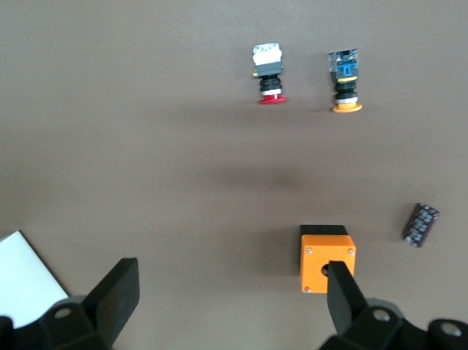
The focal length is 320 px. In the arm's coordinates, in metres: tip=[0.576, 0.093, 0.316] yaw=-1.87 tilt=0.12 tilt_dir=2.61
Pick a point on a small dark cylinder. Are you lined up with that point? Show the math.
Small dark cylinder: at (420, 225)
Going straight down, the gripper lands at: (253, 141)
Gap right in the image ≈ 0.250 m
Gap up in the image ≈ -0.126 m
Image right, in the arm's axes = (cos(yaw), sin(yaw)) = (cos(-1.87), sin(-1.87)) = (-0.295, -0.956)
Image up, in the arm's axes = (-sin(yaw), cos(yaw)) = (0.956, -0.295)
Move = gap right · image right + gap up · image up = 0.250 · (-0.295, -0.956) + (-0.126) · (0.956, -0.295) = (-0.194, -0.202) m
Goal = tip + move = (0.576, 0.093) + (-0.194, -0.202) = (0.382, -0.109) m
Length of the move = √((-0.194)² + (-0.202)²) = 0.280 m
Lined up (within 0.02 m)? 0.280 ≥ 0.02, so no
